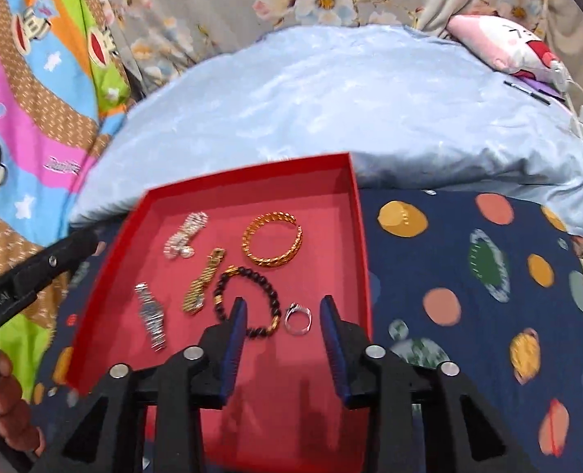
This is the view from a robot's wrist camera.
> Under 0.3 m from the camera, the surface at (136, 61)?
no
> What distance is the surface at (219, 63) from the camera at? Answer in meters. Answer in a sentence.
The distance between the lens and the surface at (219, 63) is 0.722 m.
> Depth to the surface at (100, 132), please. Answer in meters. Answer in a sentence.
In camera coordinates, the surface at (100, 132) has a depth of 0.502 m.
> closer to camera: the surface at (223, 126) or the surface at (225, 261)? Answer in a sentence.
Of the two, the surface at (223, 126) and the surface at (225, 261), the one nearest the camera is the surface at (225, 261).
